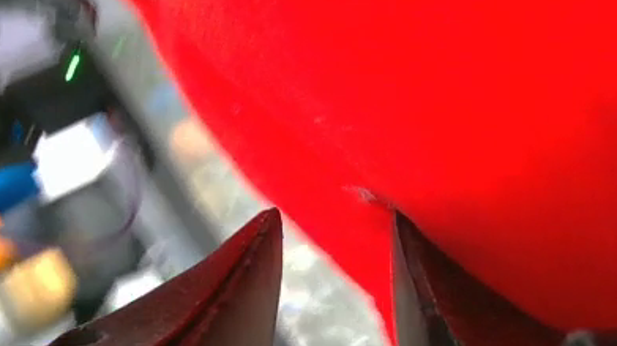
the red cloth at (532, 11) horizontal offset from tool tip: 3.5 centimeters to the right
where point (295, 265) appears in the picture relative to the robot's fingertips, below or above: below
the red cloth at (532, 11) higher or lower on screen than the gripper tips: higher
